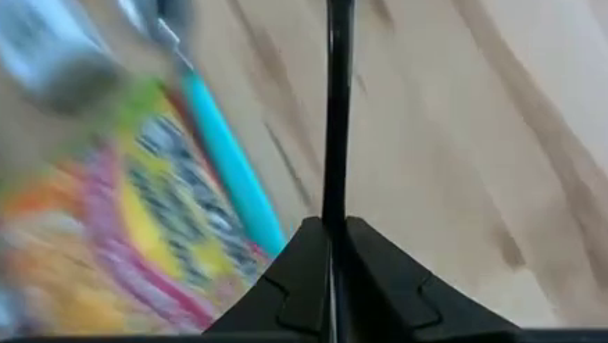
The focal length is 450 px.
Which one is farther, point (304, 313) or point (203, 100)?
point (203, 100)

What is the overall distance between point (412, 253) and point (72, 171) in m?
0.174

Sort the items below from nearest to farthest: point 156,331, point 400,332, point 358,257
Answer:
point 400,332 → point 358,257 → point 156,331

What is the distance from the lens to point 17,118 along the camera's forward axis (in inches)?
10.61

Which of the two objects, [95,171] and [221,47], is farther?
[221,47]

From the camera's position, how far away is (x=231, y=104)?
25.2 centimetres

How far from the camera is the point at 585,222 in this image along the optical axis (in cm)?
22.4

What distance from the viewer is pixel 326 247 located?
0.088m

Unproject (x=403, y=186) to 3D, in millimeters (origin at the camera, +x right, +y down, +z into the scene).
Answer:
(52, 8, 237)

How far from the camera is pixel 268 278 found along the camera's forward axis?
0.245 feet

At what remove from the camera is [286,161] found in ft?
0.806

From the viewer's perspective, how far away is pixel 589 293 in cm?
22.1

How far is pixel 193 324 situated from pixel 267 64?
0.140 meters

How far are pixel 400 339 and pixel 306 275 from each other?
1.9 cm

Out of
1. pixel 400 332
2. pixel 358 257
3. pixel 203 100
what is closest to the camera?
pixel 400 332

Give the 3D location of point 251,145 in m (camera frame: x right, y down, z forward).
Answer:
(-0.029, -0.015, 0.248)

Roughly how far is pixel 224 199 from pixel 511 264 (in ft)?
0.481

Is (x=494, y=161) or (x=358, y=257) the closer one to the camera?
(x=358, y=257)

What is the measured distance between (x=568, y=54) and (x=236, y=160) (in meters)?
0.179

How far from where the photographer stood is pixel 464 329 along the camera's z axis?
0.192ft

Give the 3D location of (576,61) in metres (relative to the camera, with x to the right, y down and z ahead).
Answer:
(0.139, -0.056, 0.229)

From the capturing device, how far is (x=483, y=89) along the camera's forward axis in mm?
235
